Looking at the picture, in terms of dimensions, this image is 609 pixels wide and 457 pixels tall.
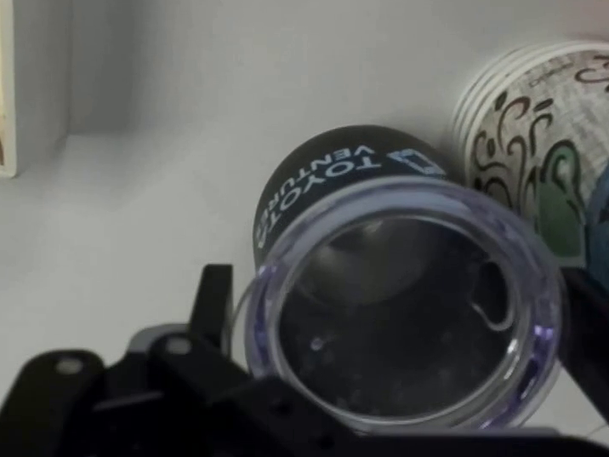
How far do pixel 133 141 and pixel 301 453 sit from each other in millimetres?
219

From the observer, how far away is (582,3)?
26.3cm

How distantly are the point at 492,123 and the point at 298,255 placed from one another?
12.1cm

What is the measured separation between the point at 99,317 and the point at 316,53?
16.9cm

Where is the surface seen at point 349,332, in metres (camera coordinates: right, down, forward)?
(0.012, 0.029, 0.176)

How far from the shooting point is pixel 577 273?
15.4 cm

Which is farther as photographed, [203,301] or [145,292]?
[145,292]

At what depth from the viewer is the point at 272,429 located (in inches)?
3.41

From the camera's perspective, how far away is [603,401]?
13.6 cm

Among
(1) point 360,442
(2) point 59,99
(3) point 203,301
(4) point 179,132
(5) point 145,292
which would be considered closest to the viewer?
(1) point 360,442

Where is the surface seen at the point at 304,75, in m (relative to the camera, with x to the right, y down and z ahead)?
(0.000, -0.066, 0.268)

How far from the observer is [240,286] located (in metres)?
0.307

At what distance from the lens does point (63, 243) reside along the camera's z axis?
0.295 m

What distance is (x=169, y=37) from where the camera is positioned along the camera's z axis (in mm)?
259

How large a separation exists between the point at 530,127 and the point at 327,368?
11.4cm

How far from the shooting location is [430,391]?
174 millimetres

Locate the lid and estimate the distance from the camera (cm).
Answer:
(403, 303), 17.8 cm

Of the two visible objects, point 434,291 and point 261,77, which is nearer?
point 434,291
